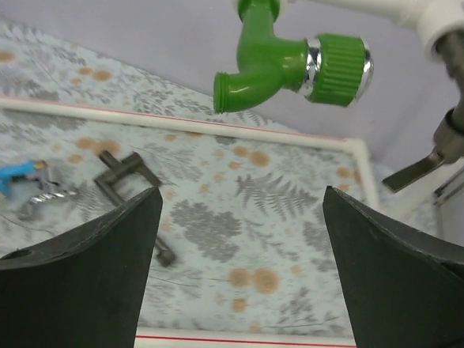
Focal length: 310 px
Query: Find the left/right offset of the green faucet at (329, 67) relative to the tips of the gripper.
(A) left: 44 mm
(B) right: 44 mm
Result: (B) right: 44 mm
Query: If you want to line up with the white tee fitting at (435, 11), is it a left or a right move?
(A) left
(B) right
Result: (B) right
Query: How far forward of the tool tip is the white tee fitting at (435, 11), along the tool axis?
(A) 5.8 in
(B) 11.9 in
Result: (A) 5.8 in
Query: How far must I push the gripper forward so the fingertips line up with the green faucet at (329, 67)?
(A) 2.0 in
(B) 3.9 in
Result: (A) 2.0 in
